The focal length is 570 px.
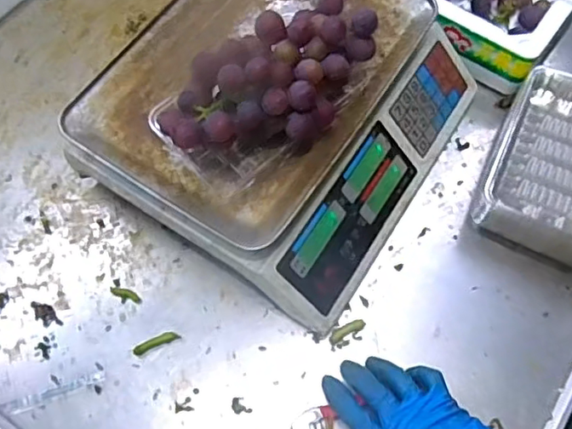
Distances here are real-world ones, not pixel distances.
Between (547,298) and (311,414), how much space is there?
0.26m

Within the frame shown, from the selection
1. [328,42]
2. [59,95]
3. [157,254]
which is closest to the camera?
[328,42]

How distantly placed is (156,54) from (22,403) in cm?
35.3

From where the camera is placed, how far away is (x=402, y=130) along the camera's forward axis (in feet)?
1.90

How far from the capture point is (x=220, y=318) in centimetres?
56.5

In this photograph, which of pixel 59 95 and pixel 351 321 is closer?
pixel 351 321

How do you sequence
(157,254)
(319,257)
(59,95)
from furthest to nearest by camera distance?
(59,95), (157,254), (319,257)

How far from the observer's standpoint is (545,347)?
0.55m

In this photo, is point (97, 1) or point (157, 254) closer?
point (157, 254)

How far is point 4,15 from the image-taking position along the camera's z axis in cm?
74.9

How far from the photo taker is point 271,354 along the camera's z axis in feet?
1.81

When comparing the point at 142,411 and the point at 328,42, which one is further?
the point at 142,411

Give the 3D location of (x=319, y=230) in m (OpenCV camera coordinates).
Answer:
(0.031, 0.014, 0.526)

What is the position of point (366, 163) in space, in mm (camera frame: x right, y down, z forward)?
(79, -50, 556)

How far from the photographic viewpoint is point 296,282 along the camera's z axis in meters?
0.51

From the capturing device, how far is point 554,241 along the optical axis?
53.5 centimetres

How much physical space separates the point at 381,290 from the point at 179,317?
0.20m

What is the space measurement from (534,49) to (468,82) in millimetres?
75

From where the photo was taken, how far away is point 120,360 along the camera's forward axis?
0.56 meters

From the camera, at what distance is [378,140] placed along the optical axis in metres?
0.56

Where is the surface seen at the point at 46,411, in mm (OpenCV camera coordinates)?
(-218, 179, 539)

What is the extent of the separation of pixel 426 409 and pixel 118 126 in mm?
370

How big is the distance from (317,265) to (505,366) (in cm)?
20.3
